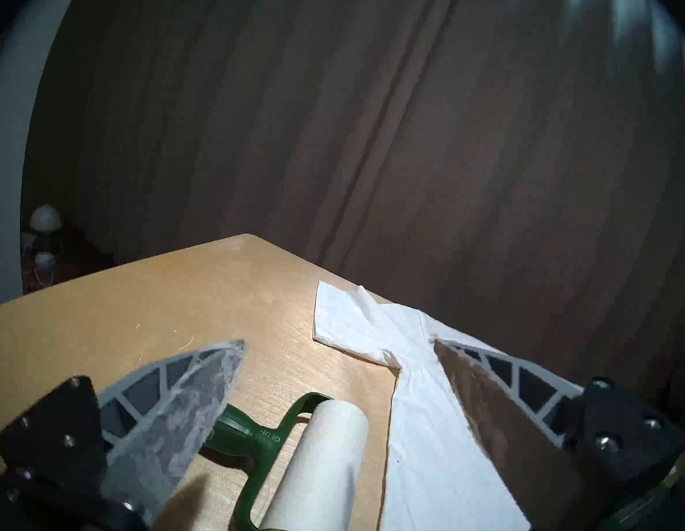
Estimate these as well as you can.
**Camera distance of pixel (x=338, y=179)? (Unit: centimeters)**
Close to 106 cm.

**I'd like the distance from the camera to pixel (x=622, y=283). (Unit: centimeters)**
Maybe 88 cm.

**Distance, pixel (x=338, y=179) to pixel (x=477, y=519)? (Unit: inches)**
I get 41 in.

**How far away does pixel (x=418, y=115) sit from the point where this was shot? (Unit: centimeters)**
Maybe 95 cm.

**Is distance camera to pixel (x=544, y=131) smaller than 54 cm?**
no

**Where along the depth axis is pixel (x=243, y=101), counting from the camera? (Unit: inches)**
42 in from the camera.

